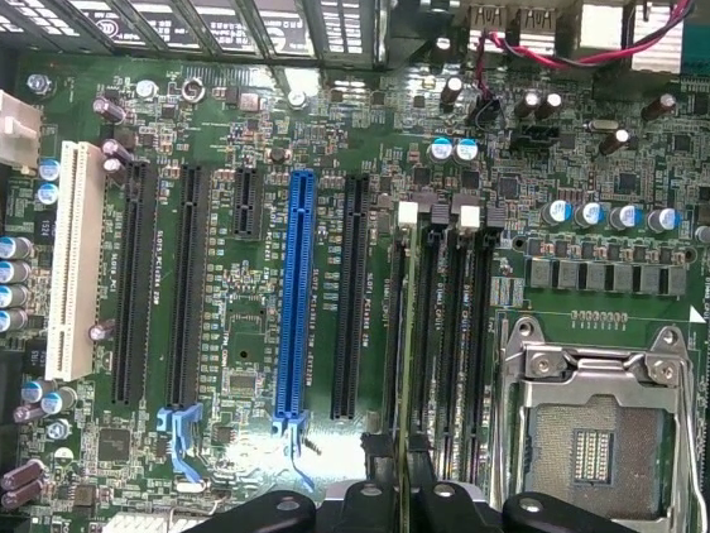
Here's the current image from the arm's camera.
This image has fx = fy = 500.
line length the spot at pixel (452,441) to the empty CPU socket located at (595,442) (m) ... 0.054
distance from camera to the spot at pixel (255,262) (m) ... 0.191
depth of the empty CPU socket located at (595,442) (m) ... 0.183
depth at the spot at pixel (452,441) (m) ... 0.186
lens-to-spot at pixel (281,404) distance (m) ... 0.181
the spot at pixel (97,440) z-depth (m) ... 0.192
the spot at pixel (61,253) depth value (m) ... 0.180
